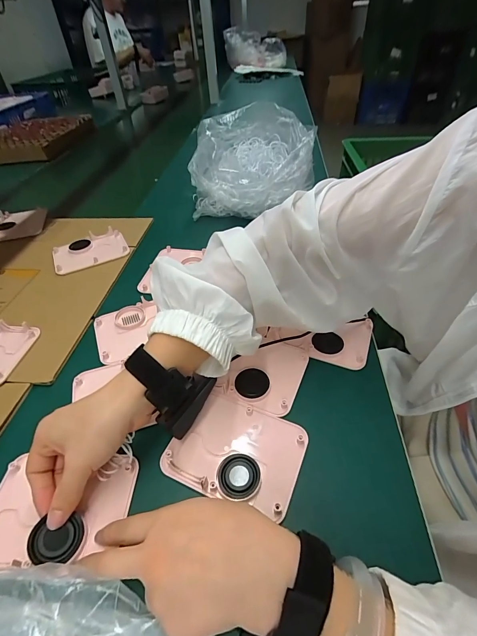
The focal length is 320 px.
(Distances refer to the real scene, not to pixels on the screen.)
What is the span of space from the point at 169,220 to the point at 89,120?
86.3 cm

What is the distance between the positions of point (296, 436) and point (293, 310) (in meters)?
0.127

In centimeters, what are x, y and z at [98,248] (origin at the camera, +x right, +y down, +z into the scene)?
(-25.6, -12.7, 58.3)

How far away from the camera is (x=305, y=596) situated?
6.63 inches

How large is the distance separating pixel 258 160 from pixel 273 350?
42.9cm

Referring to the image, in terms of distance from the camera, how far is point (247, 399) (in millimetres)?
353

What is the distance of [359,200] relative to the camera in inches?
10.28

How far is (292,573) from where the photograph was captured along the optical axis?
17.9cm

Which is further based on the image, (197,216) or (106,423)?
(197,216)

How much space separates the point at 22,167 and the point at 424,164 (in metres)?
1.193

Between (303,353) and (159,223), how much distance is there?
45.1 centimetres

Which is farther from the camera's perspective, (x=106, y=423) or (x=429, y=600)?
(x=106, y=423)

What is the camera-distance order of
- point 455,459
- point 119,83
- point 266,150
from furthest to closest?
point 119,83 → point 266,150 → point 455,459

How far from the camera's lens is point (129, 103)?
163.5cm

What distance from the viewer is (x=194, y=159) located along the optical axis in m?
0.664

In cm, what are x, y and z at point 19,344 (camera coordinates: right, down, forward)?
(-28.7, 3.4, 41.7)

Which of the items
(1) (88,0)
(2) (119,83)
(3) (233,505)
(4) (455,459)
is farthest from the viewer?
(2) (119,83)

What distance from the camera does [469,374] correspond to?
0.277 metres

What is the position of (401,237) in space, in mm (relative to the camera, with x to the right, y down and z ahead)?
(129, -64, 253)

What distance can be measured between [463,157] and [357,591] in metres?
0.278

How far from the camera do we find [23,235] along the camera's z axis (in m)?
0.649

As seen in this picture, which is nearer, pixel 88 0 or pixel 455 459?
pixel 455 459

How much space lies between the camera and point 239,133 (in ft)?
2.332
